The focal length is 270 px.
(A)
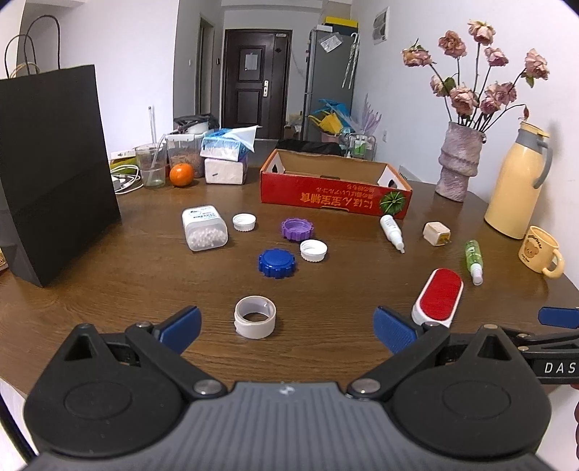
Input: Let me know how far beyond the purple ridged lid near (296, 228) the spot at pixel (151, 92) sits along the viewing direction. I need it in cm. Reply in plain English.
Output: The camera's distance to the spot at pixel (151, 92) is greater than its distance to the purple ridged lid near (296, 228) by 182.1 centimetres.
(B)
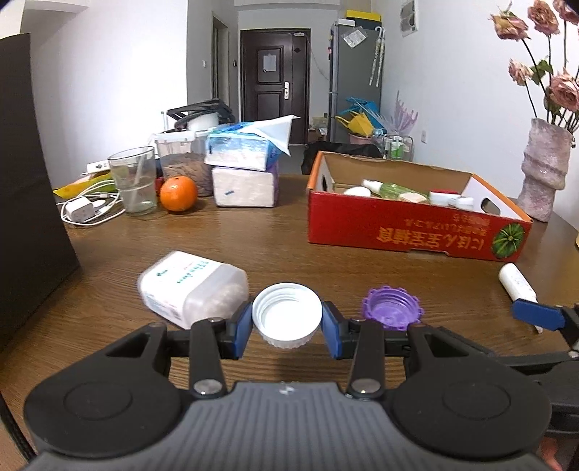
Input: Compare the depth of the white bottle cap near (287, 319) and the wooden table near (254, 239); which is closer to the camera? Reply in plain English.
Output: Between the white bottle cap near (287, 319) and the wooden table near (254, 239), the one more in the foreground is the white bottle cap.
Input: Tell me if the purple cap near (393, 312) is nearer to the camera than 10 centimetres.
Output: No
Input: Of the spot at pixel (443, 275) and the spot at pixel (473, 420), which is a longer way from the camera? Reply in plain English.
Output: Given the spot at pixel (443, 275) and the spot at pixel (473, 420), the farther one from the lens is the spot at pixel (443, 275).
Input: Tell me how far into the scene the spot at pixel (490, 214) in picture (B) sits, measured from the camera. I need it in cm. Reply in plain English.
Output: The distance from the camera to the spot at pixel (490, 214) in picture (B) comes out to 27.3 centimetres.
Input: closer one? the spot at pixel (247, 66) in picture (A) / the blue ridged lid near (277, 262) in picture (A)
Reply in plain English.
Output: For the spot at pixel (247, 66) in picture (A) versus the blue ridged lid near (277, 262) in picture (A), closer to the camera is the blue ridged lid near (277, 262) in picture (A).
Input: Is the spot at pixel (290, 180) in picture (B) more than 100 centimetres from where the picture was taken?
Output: No
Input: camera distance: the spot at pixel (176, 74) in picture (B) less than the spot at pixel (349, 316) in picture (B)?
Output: No
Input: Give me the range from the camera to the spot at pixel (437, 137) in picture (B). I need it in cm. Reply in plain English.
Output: Along the camera's viewing axis, the spot at pixel (437, 137) in picture (B) is 146.5 centimetres out.
